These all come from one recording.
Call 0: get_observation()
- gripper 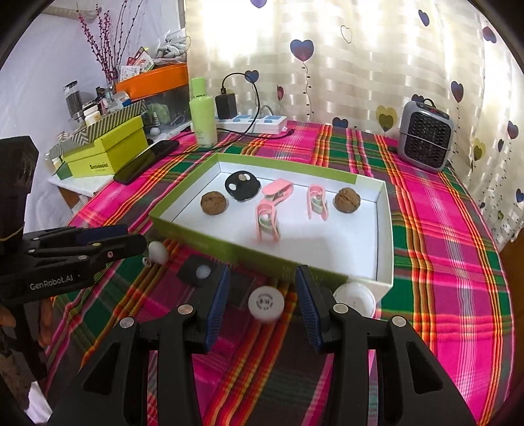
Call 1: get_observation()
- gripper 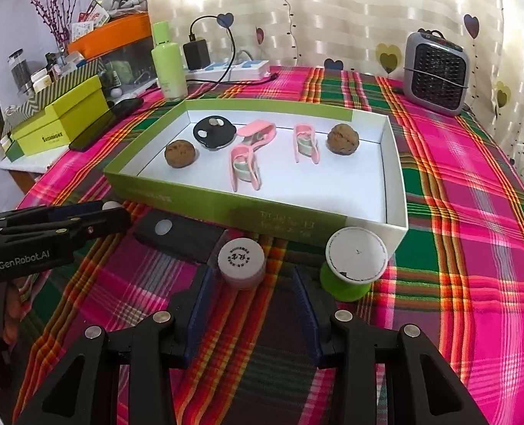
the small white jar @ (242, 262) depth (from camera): 0.129 meters
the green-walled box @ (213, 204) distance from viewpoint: 0.154 meters
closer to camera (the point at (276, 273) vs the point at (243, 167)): the point at (276, 273)
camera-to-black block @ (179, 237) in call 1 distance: 0.141 meters
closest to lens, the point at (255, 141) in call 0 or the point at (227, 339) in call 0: the point at (227, 339) in call 0
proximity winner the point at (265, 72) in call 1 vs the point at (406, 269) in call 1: the point at (406, 269) in call 1
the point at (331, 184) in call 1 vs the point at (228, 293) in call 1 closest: the point at (228, 293) in call 1
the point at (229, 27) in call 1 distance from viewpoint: 0.467 meters
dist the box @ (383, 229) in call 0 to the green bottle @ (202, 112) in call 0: 0.369 meters
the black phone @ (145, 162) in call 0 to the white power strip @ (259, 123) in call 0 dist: 0.264 meters
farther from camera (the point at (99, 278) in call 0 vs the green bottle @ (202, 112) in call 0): the green bottle @ (202, 112) in call 0
